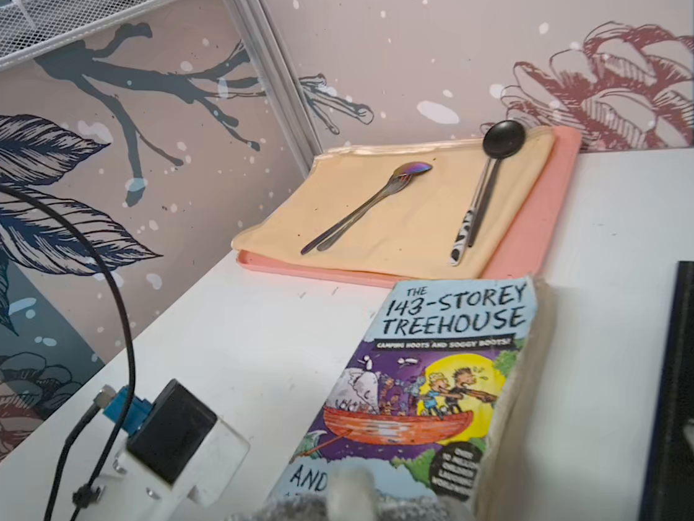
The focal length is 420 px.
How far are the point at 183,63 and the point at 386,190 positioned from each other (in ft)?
1.152

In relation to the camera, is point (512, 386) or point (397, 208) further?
point (397, 208)

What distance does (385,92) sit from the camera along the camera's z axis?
60.4 cm

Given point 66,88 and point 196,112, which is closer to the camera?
point 66,88

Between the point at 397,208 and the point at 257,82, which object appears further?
the point at 257,82

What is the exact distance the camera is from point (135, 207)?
57.1 cm

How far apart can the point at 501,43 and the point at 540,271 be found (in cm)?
26.7

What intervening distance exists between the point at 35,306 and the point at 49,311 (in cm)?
1.8

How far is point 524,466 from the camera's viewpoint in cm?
24.3

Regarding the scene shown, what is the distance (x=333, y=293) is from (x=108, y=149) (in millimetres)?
364

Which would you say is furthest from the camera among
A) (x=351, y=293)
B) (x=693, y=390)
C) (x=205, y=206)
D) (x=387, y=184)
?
(x=205, y=206)

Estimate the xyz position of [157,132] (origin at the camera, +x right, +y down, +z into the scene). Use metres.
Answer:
(-0.275, -0.173, 0.575)

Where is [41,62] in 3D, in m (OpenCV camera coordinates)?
(-0.363, -0.220, 0.458)

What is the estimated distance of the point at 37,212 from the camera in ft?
1.617

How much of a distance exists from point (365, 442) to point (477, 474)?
0.065 metres

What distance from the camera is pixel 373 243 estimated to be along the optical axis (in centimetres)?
45.8

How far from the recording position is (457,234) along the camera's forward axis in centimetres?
40.7

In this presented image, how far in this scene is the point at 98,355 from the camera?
23.03 inches

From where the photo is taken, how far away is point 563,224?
385 millimetres

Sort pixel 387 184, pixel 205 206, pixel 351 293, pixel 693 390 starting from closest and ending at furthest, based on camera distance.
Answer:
pixel 693 390 < pixel 351 293 < pixel 387 184 < pixel 205 206

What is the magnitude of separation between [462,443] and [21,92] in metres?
0.561

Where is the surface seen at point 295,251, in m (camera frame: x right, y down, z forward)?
(-0.065, -0.011, 0.513)

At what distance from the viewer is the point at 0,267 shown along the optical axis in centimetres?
47.4
